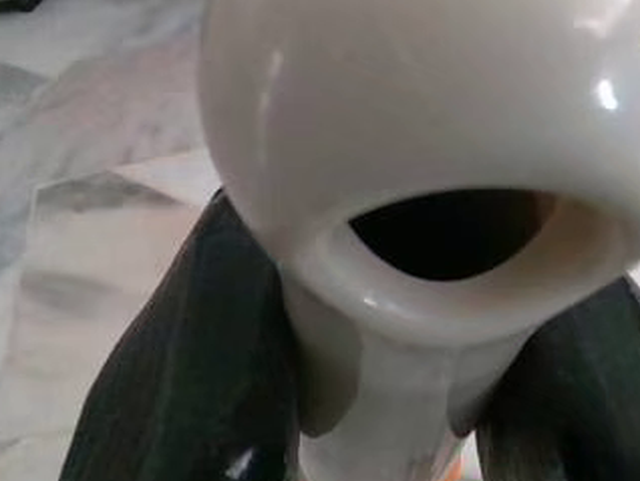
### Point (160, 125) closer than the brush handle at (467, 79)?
nope

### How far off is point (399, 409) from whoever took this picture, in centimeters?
7.6 cm

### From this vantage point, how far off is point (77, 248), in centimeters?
108.2 cm

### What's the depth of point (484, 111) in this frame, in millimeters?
57 mm

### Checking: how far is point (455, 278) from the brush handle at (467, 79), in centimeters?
1.7 cm

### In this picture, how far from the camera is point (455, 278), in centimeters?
6.5 cm

